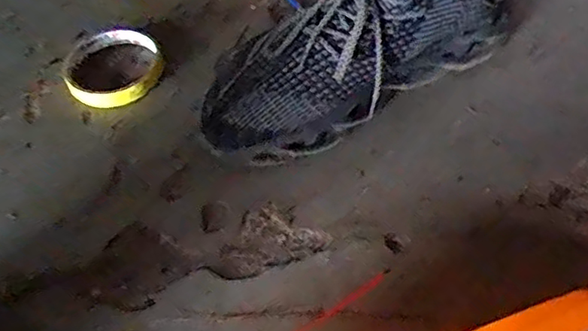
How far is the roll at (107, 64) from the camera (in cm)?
51.9
